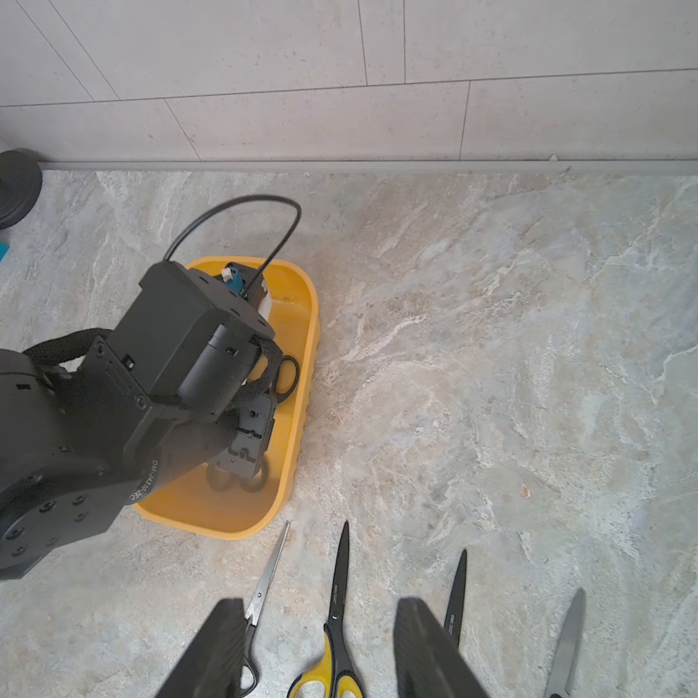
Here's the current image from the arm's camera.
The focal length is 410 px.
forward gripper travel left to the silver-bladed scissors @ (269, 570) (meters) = 0.22
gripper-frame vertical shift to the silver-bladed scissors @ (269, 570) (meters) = down 0.25
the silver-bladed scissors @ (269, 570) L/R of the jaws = left
